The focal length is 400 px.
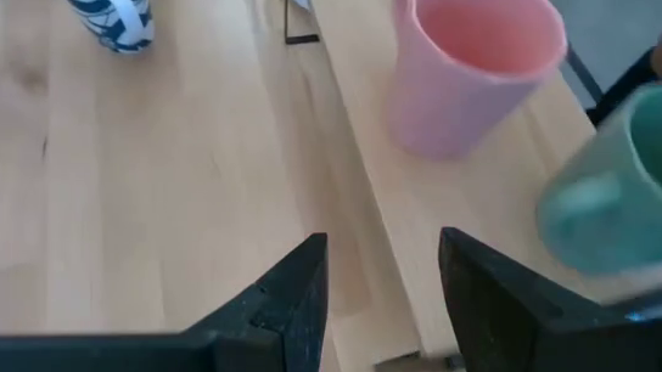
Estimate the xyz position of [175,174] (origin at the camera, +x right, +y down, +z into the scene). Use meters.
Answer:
(-0.161, -0.012, 0.417)

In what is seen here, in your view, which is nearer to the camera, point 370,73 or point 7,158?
point 370,73

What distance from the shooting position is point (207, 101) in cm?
46.1

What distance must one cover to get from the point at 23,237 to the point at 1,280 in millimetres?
40

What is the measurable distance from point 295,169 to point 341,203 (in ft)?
0.206

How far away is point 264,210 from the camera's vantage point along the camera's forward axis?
40.9 centimetres

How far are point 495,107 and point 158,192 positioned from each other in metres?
0.330

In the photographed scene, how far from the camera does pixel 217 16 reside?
20.56 inches

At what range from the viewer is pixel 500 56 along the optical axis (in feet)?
0.793

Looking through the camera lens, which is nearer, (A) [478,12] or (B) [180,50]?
(A) [478,12]

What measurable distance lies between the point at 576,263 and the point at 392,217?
11.6cm

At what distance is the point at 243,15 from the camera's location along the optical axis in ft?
1.733

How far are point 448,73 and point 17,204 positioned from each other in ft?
1.355

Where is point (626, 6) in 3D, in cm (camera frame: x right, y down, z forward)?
(147.6, -89.7, 192.8)

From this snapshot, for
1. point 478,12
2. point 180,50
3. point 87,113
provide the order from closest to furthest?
point 478,12 → point 87,113 → point 180,50

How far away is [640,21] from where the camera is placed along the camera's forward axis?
1.887m

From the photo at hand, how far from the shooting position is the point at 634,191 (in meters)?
0.180

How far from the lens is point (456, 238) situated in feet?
0.330

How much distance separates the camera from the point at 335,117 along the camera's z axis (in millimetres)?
469

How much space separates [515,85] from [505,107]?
0.023 m

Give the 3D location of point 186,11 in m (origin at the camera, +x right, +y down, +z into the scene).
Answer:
(-0.187, -0.227, 0.521)

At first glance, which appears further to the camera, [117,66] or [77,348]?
[117,66]

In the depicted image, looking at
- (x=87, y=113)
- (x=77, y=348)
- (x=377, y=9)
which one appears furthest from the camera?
(x=87, y=113)
